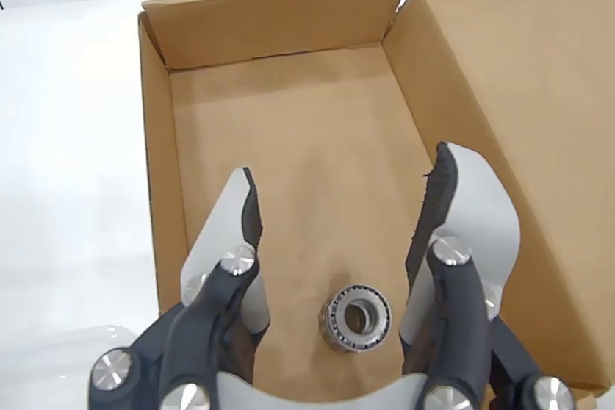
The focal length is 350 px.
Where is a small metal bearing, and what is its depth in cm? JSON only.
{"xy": [354, 319], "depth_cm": 21.5}
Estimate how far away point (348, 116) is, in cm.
29.5
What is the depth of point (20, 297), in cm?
22.1
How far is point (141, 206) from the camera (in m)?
0.255
